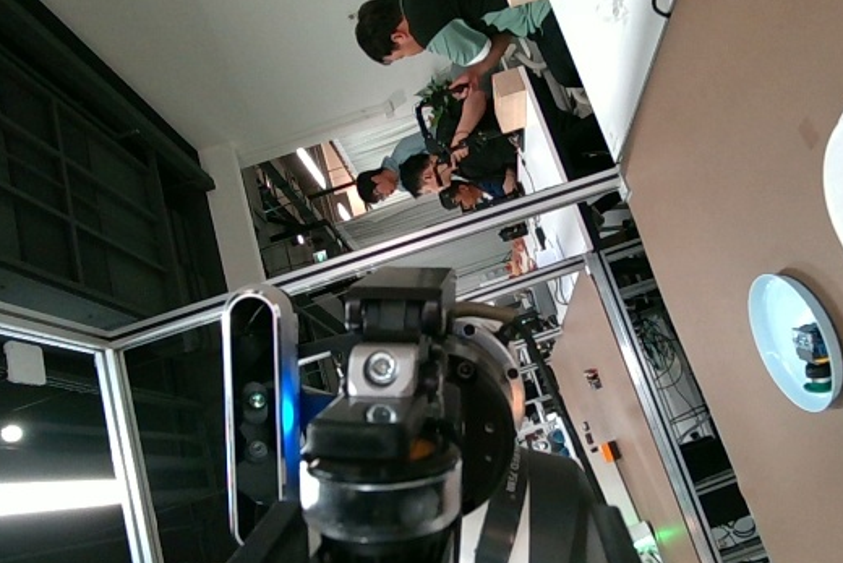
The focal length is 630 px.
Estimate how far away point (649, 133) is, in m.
1.114
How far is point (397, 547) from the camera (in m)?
0.148
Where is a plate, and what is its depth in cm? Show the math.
Position in the image: (782, 304)
Edges: (763, 274), (829, 406)
Size in the image = sqrt((829 - 763)^2 + (406 - 274)^2) = 148 px
Actual size ≈ 18.3 cm
Distance from the camera = focal length * actual size / size in the image = 630 * 18.3 / 148 = 77.9 cm
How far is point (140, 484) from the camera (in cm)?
128.0
